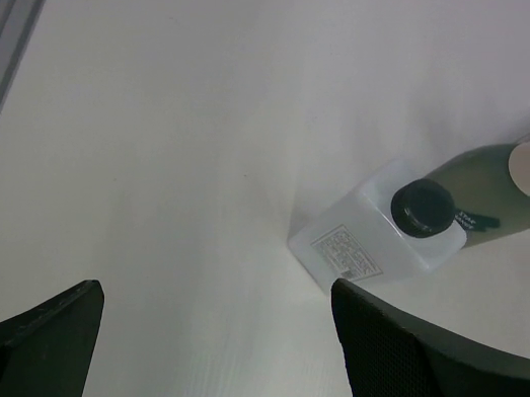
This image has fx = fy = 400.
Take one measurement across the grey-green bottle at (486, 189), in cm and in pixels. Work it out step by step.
True span ~ 7.8 cm
Edge pixels: (474, 148), (501, 236)
Span in the image = sqrt((501 - 474)**2 + (236 - 148)**2) = 92 px
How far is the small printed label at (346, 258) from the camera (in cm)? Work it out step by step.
True span ~ 4.5 cm
Edge pixels: (326, 234), (363, 279)
Span in the image = sqrt((363 - 326)**2 + (279 - 234)**2) = 58 px
Depth = focal length * true span / span in the image = 400 * 4.5 / 58 = 31.0 cm
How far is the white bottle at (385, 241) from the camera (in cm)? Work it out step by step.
True span ~ 6.8 cm
Edge pixels: (348, 193), (411, 275)
Span in the image = sqrt((411 - 348)**2 + (275 - 193)**2) = 103 px
Depth = focal length * true span / span in the image = 400 * 6.8 / 103 = 26.4 cm
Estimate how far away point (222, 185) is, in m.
0.416
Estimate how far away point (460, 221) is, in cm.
34.5
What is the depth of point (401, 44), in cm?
48.2
